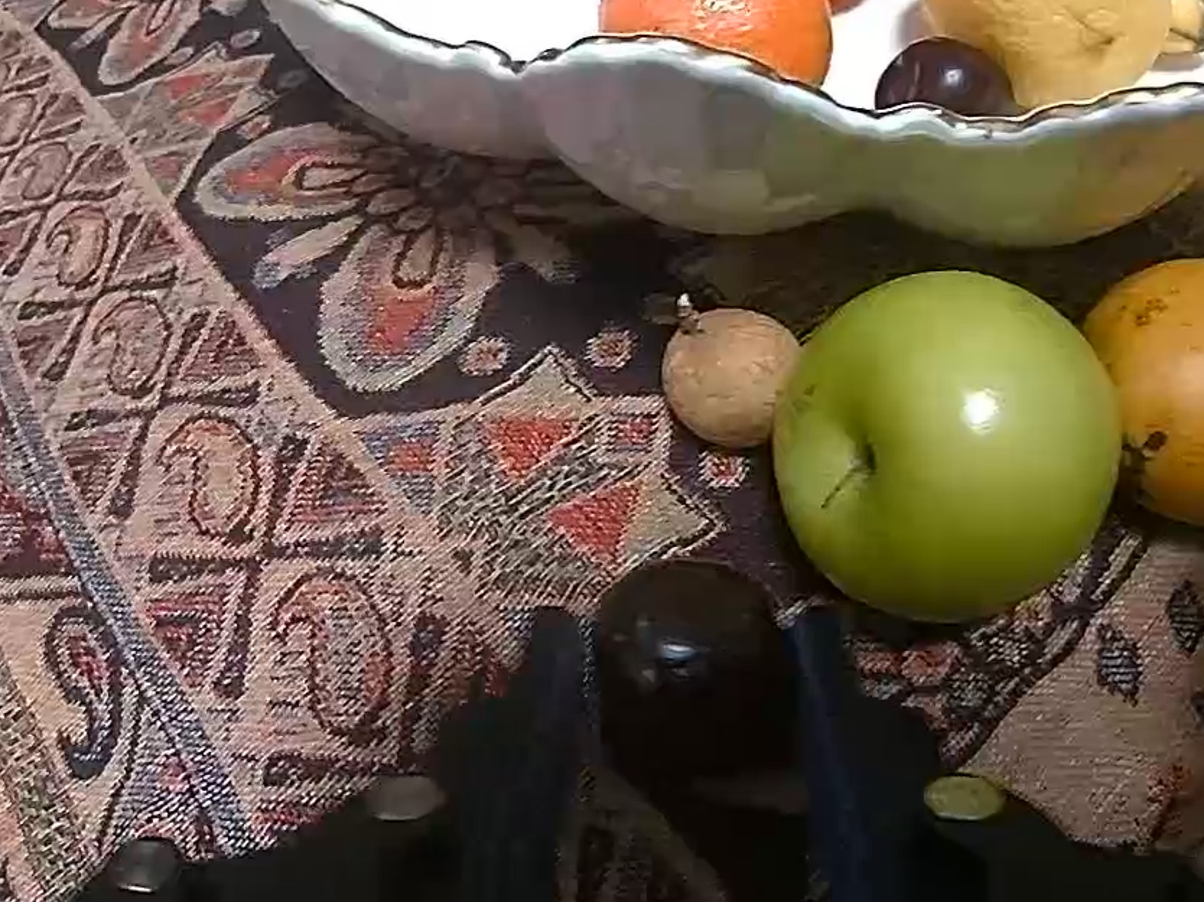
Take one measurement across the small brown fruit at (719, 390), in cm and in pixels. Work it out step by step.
Real span ≈ 2.1 cm
Edge pixels: (705, 442), (744, 308)
Span in pixels = √((744 - 705)² + (442 - 308)²) = 140 px
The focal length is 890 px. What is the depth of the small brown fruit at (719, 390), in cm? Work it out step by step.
Depth = focal length · real span / span in pixels = 890 · 2.1 / 140 = 13.3 cm
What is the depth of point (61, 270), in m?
0.167
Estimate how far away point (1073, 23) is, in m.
0.145
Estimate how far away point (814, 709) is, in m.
0.097
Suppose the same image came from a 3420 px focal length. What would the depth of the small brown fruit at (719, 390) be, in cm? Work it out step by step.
Depth = focal length · real span / span in pixels = 3420 · 2.1 / 140 = 51.3 cm
